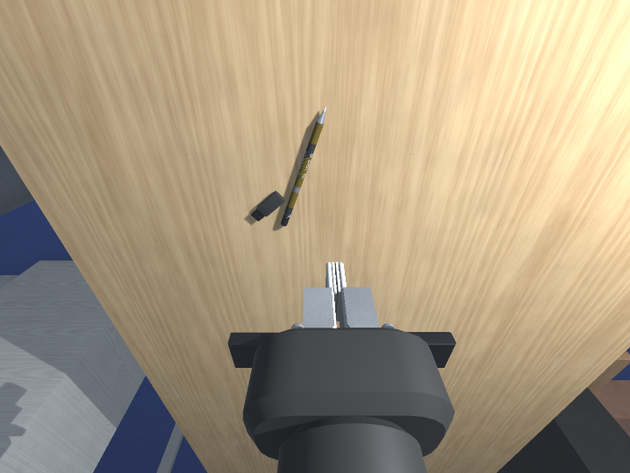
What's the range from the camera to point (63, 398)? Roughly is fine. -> Depth: 827 millimetres.
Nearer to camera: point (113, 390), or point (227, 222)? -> Should be point (227, 222).
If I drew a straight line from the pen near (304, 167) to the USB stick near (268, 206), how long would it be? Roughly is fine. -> 62 millimetres or so.
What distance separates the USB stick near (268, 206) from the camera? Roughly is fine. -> It's about 303 millimetres away.
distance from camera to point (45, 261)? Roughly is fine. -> It's about 1316 millimetres away.
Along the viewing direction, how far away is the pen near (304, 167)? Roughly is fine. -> The pen near (304, 167) sits about 278 millimetres away.
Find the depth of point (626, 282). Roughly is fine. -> Around 380 millimetres.
